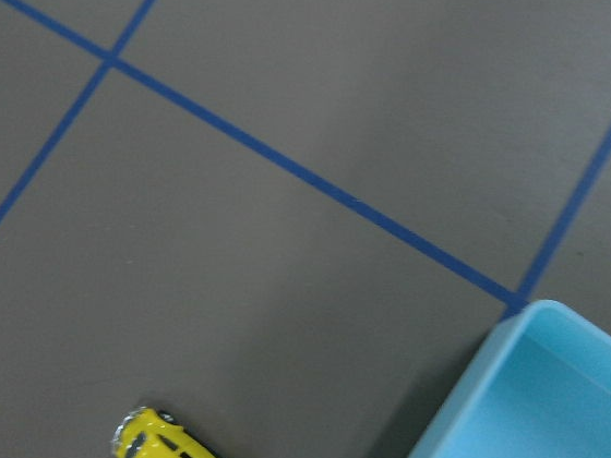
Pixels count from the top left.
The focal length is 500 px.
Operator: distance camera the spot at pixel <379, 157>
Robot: Seen from the camera, the spot at pixel <379, 157> lies at a depth of 0.407 m.
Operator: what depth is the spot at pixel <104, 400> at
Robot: The distance from the camera to the spot at pixel <104, 400> is 0.393 m.
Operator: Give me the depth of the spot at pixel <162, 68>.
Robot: The spot at pixel <162, 68> sits 0.449 m from the camera.
